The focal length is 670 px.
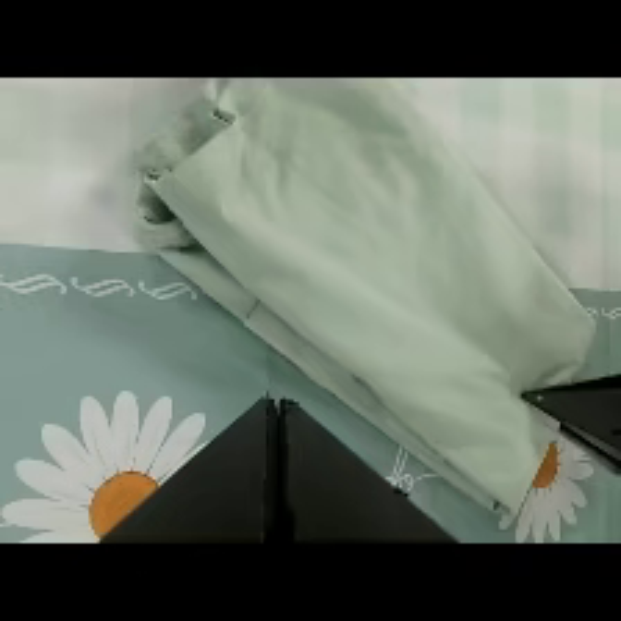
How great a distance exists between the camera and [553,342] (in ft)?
1.58

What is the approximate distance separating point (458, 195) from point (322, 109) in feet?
0.38

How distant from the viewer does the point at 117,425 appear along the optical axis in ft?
1.10

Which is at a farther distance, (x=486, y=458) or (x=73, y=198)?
(x=486, y=458)

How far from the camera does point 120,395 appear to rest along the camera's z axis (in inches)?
13.30

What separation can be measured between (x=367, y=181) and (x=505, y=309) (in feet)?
0.45

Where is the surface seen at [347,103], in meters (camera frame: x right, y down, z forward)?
(0.036, -0.135, 0.414)

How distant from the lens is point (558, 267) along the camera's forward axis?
20.07 inches

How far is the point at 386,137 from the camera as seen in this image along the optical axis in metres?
0.42

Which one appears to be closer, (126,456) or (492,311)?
(126,456)

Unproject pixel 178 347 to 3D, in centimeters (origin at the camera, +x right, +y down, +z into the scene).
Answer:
(-5.9, 1.4, 35.5)

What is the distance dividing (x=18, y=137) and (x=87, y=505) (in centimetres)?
18.2

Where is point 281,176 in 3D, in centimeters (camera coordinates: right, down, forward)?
(-0.5, -8.5, 38.9)

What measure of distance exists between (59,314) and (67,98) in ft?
0.35

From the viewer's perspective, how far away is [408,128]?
0.44m

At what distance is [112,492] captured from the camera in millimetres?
334

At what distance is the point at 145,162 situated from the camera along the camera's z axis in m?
0.35

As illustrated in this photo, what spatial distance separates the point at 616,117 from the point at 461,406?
301mm

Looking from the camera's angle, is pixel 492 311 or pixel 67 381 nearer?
pixel 67 381

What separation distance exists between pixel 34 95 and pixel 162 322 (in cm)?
12.7

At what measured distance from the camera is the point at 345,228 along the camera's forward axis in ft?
1.33
